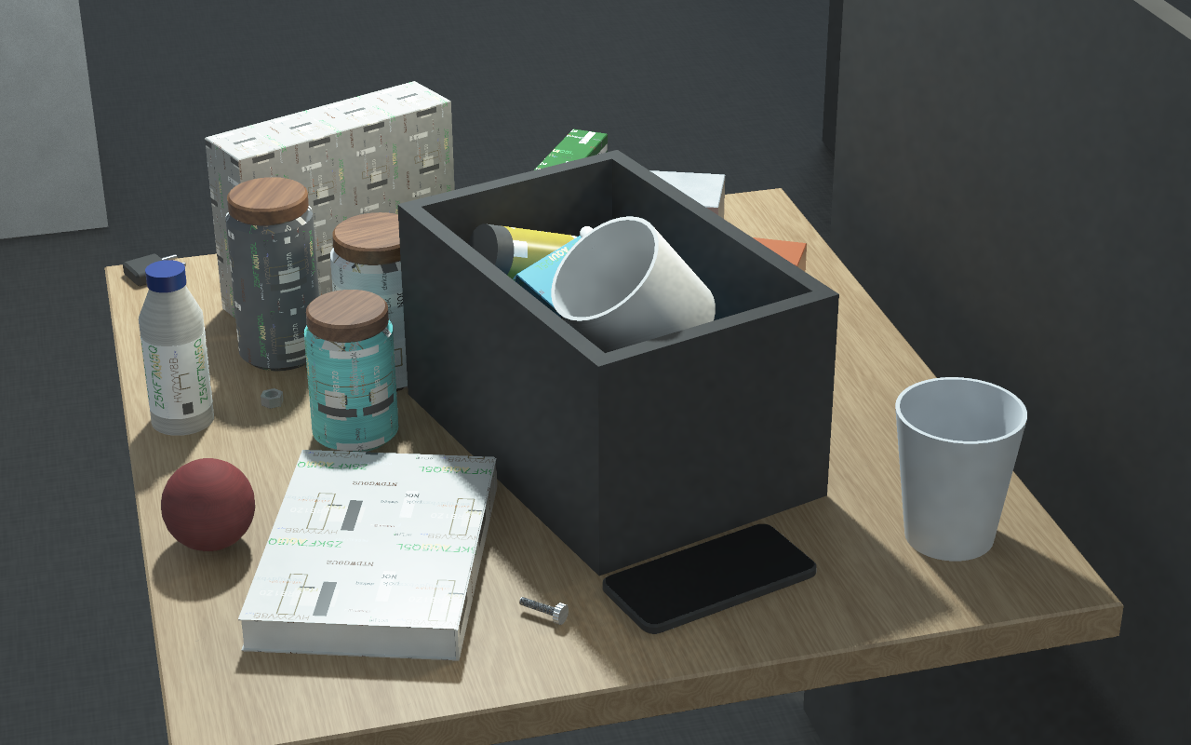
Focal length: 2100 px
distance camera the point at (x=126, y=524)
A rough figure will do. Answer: Depth: 274 centimetres.
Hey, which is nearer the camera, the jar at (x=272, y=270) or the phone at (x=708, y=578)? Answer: Pretty sure it's the phone.
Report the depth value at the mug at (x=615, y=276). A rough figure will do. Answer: Looks like 153 centimetres.
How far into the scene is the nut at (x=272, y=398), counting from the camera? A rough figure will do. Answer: Depth: 168 centimetres.
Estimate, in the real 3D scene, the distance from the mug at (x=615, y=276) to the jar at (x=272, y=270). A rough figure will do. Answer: Approximately 32 centimetres.
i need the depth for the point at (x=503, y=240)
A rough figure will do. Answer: Close to 161 centimetres.
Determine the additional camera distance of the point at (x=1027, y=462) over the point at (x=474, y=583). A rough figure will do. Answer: It's 25 centimetres deeper.
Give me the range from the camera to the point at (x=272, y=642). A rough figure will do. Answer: Looks like 140 centimetres.
